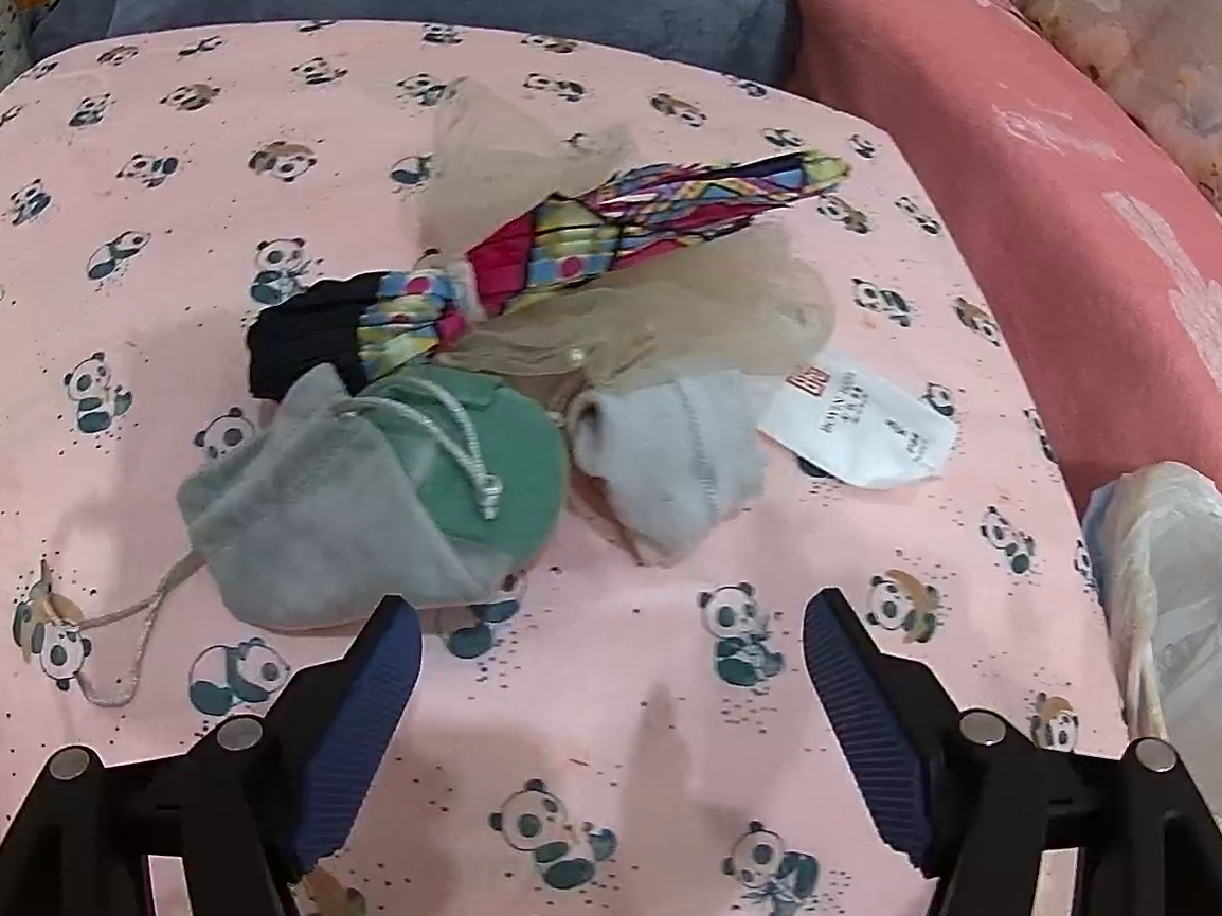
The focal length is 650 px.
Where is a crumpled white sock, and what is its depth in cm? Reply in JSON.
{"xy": [670, 469], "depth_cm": 19.2}
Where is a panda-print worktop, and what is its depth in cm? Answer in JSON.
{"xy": [77, 268], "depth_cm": 21.0}
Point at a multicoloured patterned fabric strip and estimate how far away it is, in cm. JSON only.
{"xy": [670, 215], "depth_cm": 20.2}
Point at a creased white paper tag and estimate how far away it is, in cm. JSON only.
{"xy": [861, 427], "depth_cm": 25.0}
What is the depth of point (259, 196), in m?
0.25
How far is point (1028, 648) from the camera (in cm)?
23.1
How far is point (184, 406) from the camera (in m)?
0.20
